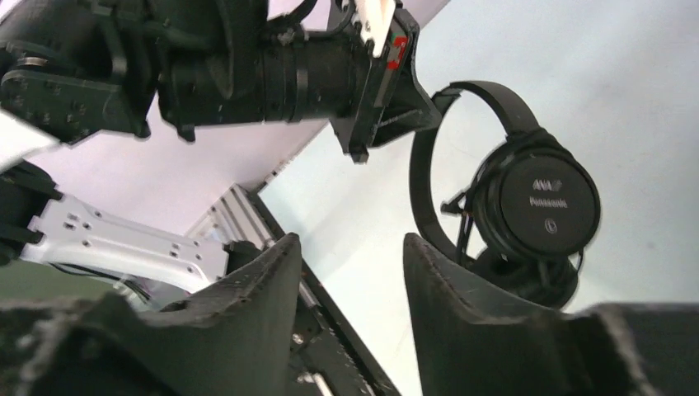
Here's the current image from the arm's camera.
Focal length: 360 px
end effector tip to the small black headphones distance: 12 cm
